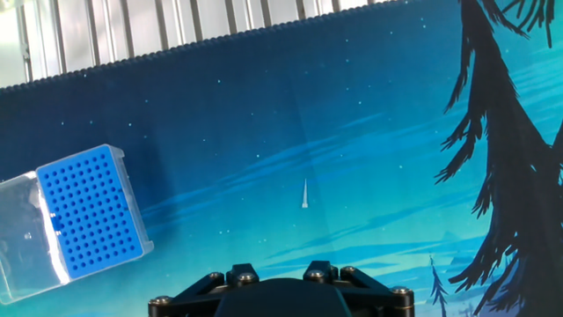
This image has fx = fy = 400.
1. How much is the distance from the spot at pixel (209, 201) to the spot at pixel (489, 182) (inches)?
Around 12.3 inches, point to point.
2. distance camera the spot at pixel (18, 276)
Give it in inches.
Roughly 17.4 inches.
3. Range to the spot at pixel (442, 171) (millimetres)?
Close to 444 millimetres.
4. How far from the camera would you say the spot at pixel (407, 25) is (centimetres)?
Estimated at 45.4 centimetres.
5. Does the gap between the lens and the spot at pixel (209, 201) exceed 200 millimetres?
Yes
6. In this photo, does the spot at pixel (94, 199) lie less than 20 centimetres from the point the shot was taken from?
No
